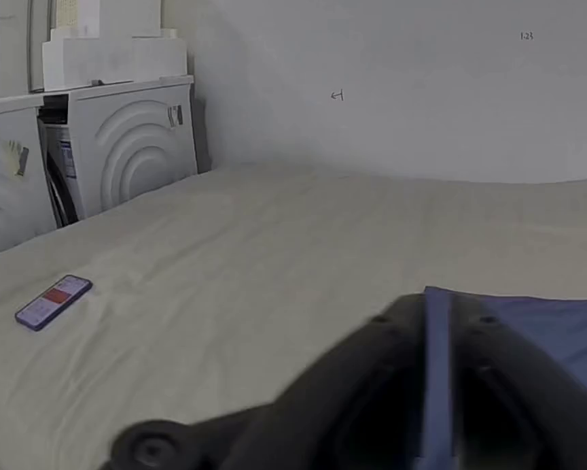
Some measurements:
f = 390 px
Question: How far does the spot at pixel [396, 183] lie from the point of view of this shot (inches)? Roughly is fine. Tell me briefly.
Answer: Around 44 inches.

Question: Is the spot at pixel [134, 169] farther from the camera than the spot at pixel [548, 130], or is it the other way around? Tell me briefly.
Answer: That would be the spot at pixel [134, 169].

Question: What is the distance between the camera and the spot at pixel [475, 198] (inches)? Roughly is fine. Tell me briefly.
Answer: I'd say 36 inches.

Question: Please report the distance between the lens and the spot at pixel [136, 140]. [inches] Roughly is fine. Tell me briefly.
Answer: It's about 49 inches away.

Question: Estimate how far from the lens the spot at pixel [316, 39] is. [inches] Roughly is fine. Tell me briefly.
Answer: It's 48 inches away.

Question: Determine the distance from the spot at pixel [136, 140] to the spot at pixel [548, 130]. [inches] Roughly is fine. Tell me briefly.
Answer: About 53 inches, straight-line.

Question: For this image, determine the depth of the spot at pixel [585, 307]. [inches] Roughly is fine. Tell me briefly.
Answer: I'd say 17 inches.

